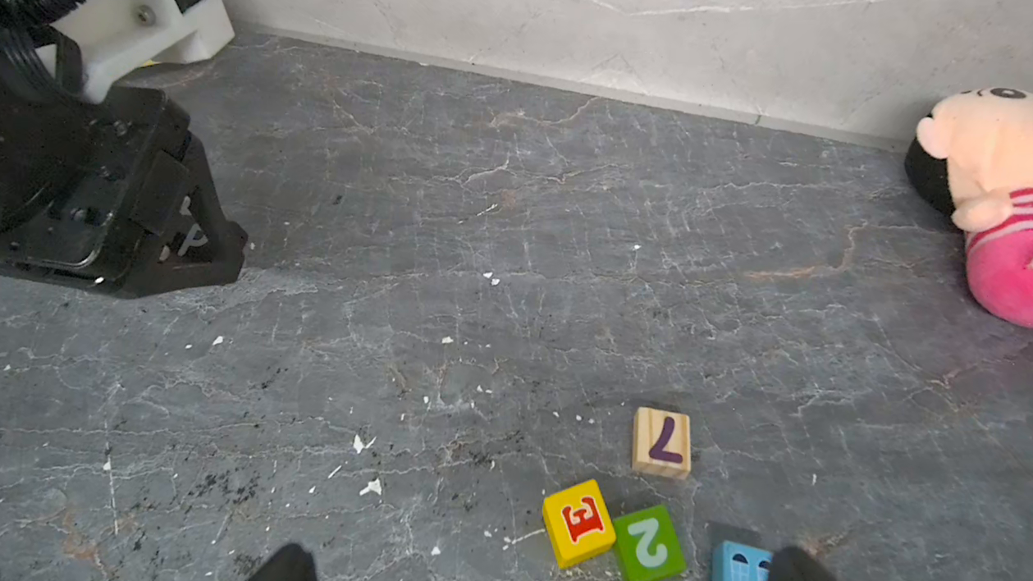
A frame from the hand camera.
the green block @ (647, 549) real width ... 32 millimeters
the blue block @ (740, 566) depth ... 267 millimeters
